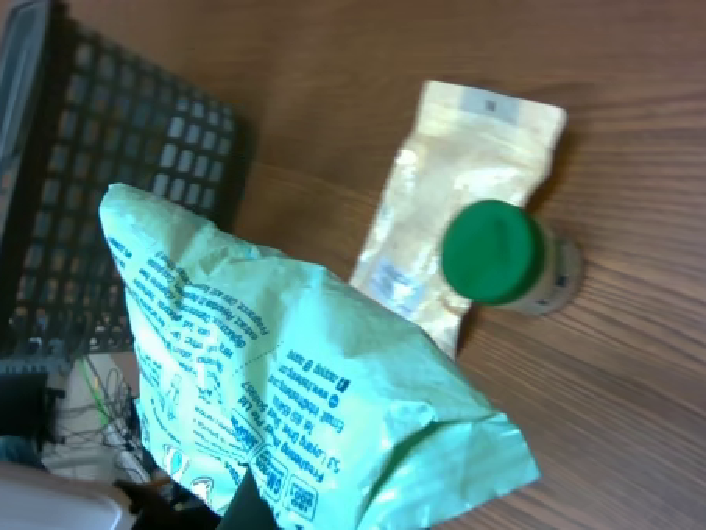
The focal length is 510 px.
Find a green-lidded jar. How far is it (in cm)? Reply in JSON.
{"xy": [511, 265], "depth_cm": 30.3}
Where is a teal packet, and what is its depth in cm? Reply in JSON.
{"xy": [304, 390], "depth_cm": 7.9}
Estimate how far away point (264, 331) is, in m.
0.09
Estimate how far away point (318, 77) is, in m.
0.61
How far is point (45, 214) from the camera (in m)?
0.53
